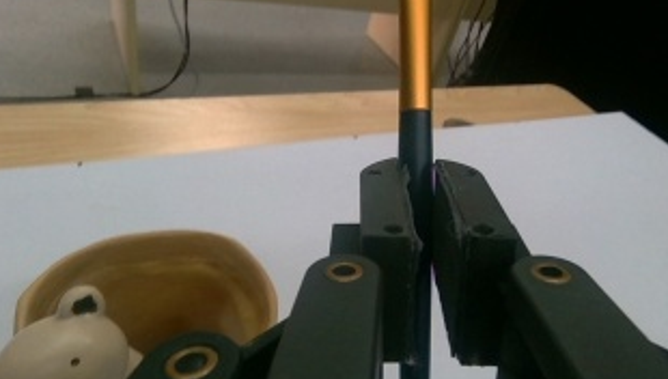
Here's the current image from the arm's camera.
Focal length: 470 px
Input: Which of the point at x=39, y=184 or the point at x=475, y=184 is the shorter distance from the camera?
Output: The point at x=475, y=184.
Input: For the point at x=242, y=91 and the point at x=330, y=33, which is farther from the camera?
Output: The point at x=330, y=33.
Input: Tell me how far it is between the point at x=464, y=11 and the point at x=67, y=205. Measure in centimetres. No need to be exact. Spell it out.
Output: One hundred eighty-one centimetres.
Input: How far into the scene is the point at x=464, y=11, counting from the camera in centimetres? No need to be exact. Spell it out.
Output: One hundred eighty-one centimetres.
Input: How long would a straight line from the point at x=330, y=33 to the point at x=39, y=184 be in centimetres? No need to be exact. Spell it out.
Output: Two hundred fourteen centimetres.
